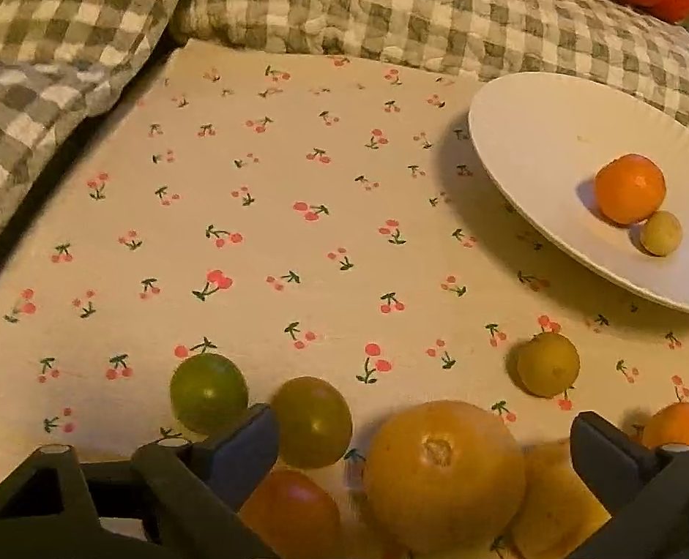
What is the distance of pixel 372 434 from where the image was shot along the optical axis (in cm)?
19.5

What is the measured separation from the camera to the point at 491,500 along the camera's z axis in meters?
0.15

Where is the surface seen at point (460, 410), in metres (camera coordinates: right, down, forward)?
(0.036, 0.041, 0.164)

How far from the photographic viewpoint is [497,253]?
10.57 inches

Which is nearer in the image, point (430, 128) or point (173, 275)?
point (173, 275)

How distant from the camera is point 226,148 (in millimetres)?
293

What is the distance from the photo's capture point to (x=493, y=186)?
30.5cm

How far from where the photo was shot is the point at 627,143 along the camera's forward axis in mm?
331

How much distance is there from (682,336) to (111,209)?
0.988 feet

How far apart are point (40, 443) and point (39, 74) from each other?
0.19 metres

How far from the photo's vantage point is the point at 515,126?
0.995 ft

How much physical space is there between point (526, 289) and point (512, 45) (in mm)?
219

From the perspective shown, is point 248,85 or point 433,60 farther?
point 433,60

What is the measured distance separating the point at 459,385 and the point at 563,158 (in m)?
0.18

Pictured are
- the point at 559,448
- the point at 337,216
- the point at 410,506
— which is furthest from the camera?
the point at 337,216

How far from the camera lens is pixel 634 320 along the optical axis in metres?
0.25

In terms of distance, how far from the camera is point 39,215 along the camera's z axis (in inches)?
9.46

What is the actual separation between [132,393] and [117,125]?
0.17 m

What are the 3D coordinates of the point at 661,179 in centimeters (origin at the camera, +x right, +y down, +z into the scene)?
(18.0, -5.9, 27.1)

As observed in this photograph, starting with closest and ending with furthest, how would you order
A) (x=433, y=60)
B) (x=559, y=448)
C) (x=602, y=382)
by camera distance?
(x=559, y=448)
(x=602, y=382)
(x=433, y=60)

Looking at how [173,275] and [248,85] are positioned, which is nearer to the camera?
[173,275]

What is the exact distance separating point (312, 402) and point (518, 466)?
0.07 metres

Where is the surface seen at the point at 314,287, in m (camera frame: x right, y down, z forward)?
(-0.013, 0.003, 0.238)
